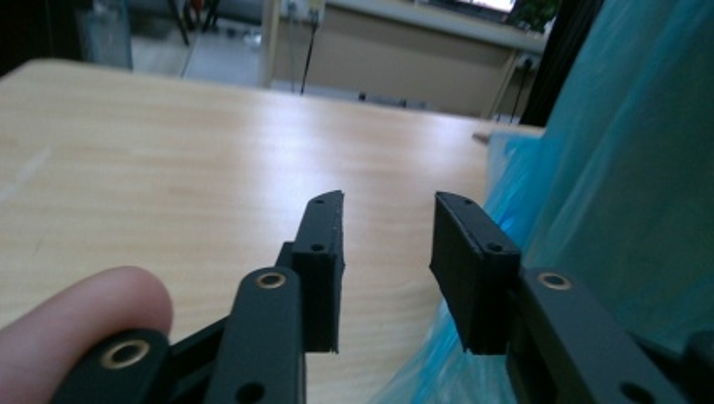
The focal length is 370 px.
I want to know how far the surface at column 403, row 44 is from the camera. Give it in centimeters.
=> Around 163.3 centimeters.
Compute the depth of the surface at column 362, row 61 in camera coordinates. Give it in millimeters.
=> Around 1626 millimeters.
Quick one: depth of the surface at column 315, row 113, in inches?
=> Around 17.8 inches.
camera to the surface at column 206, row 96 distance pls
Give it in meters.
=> Around 0.416 meters.
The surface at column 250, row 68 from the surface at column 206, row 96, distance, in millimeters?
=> Around 2513 millimeters.
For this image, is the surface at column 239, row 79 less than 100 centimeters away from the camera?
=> No.
